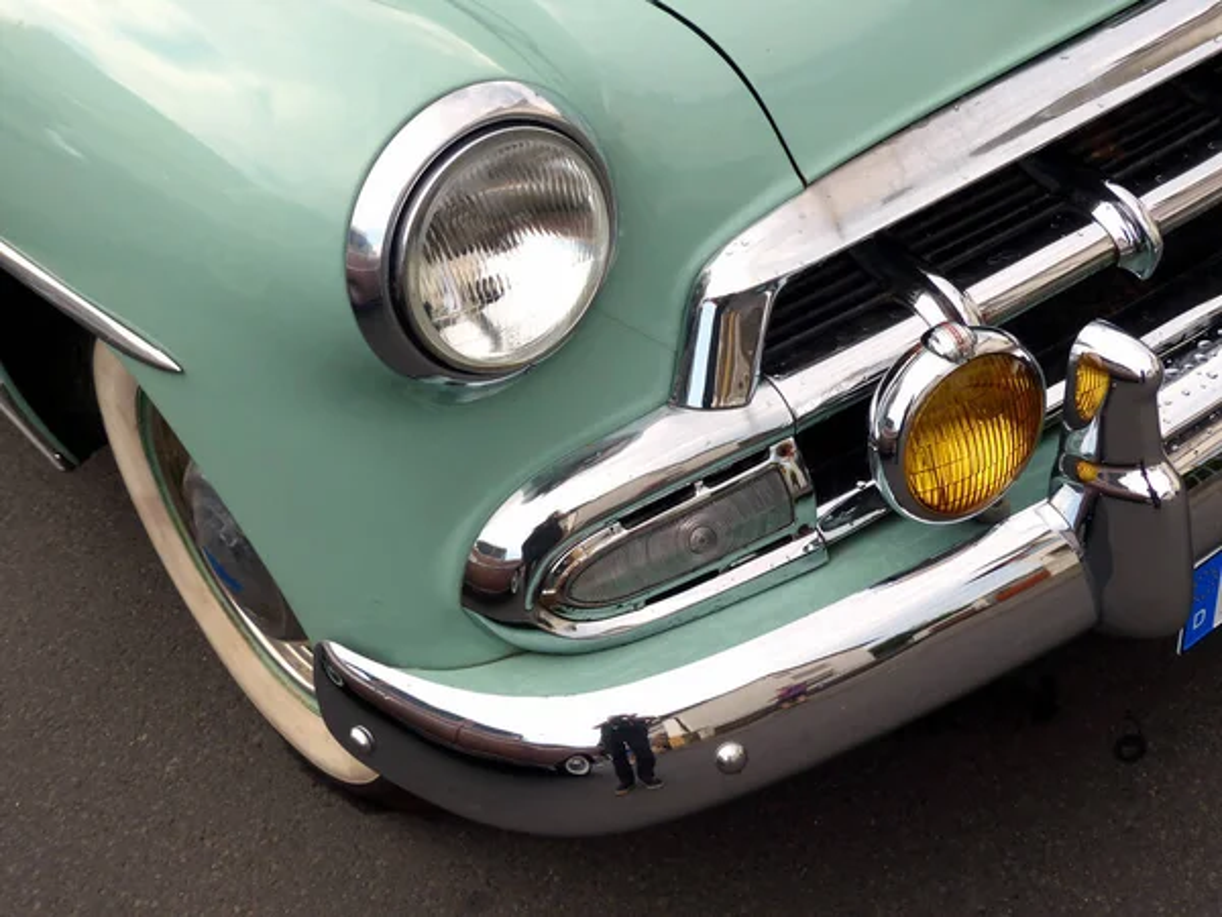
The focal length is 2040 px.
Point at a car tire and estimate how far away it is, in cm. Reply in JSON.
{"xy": [208, 598], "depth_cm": 198.1}
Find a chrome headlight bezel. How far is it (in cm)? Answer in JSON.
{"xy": [402, 208], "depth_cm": 128.2}
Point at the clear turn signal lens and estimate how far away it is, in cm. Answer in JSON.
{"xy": [679, 543], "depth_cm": 144.0}
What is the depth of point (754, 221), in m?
1.403
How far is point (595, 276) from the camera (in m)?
1.353
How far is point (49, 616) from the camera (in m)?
2.157
